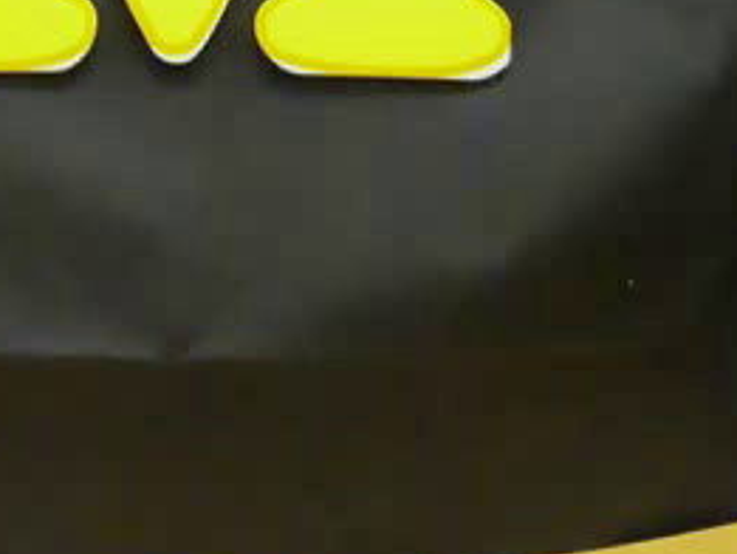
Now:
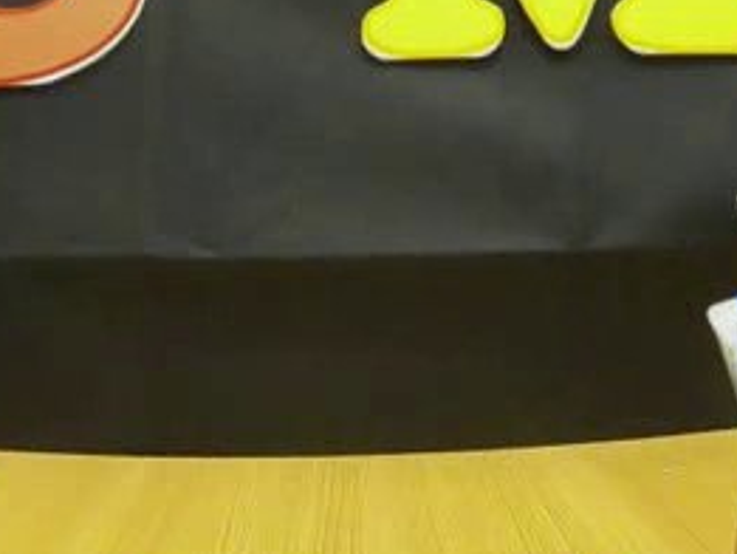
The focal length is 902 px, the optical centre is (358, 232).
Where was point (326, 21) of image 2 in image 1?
out of view
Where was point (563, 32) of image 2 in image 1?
[181, 39]
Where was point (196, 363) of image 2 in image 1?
out of view
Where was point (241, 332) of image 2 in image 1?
out of view
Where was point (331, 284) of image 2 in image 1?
out of view
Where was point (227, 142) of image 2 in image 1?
out of view
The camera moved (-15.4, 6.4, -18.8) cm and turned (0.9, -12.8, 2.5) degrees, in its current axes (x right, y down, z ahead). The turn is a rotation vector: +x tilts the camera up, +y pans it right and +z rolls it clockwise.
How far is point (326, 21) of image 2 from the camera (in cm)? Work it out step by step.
Same point in image 1: out of view, so can't triangulate
Estimated depth ≈ 65.8 cm
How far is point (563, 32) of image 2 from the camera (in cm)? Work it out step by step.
Same point in image 1: (181, 39)
Lens distortion: too large to triangulate
Estimated depth ≈ 66.5 cm
